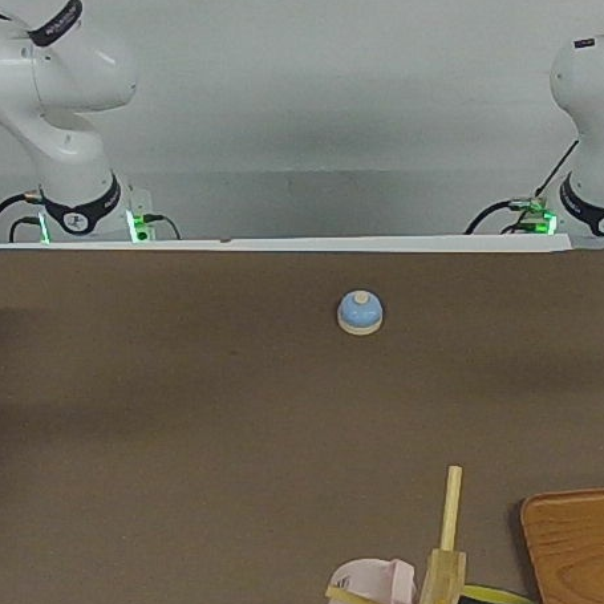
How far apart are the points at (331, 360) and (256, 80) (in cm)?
85.3
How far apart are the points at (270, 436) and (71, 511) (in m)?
0.259
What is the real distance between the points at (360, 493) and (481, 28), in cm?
108.9
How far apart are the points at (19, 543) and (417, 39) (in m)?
1.238
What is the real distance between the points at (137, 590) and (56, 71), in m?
0.683
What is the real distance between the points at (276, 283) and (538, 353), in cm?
39.2
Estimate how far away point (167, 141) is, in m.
1.812
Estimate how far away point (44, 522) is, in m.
0.971
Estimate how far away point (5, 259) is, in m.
1.220
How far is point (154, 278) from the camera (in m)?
1.208
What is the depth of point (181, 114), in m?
1.757
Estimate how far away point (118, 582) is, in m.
0.928
